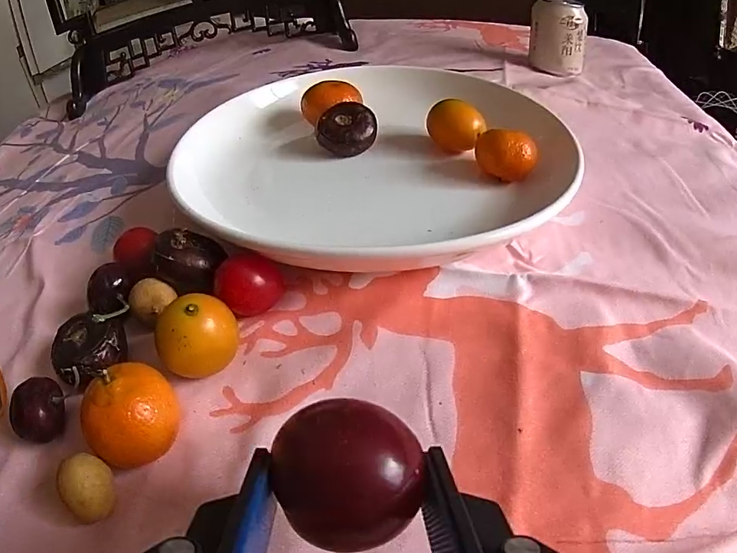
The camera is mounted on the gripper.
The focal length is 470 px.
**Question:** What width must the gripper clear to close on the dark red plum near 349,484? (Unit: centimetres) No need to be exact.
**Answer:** 4 centimetres

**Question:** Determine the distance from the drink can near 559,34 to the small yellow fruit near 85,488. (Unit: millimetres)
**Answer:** 558 millimetres

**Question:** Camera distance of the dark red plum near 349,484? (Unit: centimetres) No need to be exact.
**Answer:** 10 centimetres

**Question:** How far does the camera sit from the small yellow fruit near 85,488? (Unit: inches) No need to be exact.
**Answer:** 6 inches

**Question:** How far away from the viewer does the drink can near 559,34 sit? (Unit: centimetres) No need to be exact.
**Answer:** 39 centimetres

